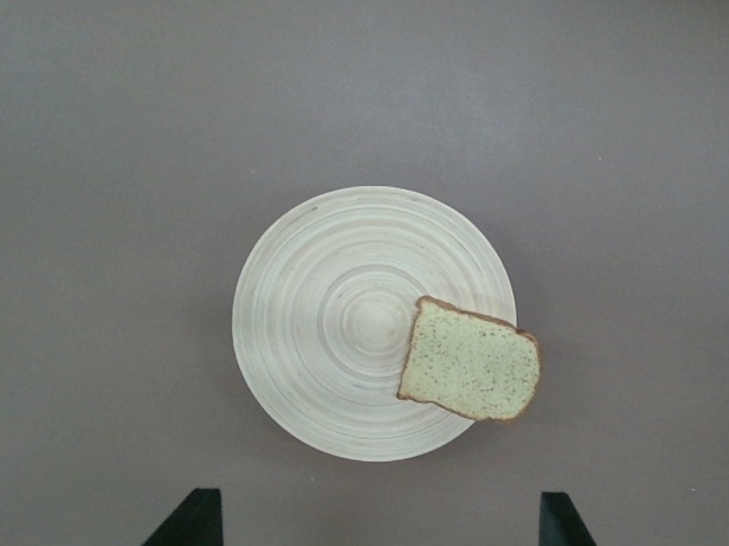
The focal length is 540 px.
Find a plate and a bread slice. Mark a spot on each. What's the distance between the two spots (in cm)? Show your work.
Plate: at (335, 277), depth ≈ 58.2 cm
Bread slice: at (471, 364), depth ≈ 56.4 cm
Gap across the image ≈ 17.2 cm
Depth gap = 58.2 - 56.4 = 1.8 cm
Total distance = sqrt(gap across the image^2 + depth gap^2) = sqrt(17.2^2 + 1.8^2) = 17.3 cm
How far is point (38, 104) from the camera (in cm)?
55.6
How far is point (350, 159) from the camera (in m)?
0.57
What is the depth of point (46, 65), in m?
0.55
